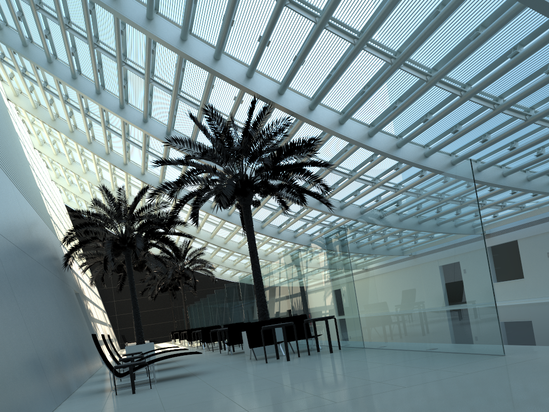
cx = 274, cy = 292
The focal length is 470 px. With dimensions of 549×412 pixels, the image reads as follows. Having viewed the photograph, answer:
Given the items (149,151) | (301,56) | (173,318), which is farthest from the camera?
(173,318)

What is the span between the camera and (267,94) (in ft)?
42.0

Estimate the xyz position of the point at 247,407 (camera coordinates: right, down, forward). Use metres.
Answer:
(-0.31, 1.29, 5.28)

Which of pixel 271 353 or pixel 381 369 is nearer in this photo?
pixel 381 369

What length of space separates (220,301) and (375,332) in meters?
14.9

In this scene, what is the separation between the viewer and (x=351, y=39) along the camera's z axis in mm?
10335

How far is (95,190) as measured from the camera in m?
31.8

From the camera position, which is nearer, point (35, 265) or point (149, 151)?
point (35, 265)

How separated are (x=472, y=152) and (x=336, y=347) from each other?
7.28 meters

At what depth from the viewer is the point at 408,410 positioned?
404 centimetres

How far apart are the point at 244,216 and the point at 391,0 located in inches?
242

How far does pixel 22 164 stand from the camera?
1731 cm

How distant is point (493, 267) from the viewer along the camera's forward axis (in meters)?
22.3

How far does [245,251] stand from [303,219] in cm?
905

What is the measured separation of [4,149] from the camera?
1394 cm

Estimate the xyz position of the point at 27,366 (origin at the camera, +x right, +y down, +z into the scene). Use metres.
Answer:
(-3.64, 1.08, 6.88)

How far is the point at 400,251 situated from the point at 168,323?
1407 inches

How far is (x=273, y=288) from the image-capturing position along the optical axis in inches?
605

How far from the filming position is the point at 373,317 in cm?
932

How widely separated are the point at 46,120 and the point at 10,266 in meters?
17.4

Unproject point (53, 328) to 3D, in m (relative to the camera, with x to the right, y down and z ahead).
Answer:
(-4.93, 0.78, 10.42)

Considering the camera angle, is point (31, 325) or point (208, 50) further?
point (208, 50)

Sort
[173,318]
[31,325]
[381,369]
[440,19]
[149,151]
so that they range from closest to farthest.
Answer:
1. [381,369]
2. [31,325]
3. [440,19]
4. [149,151]
5. [173,318]
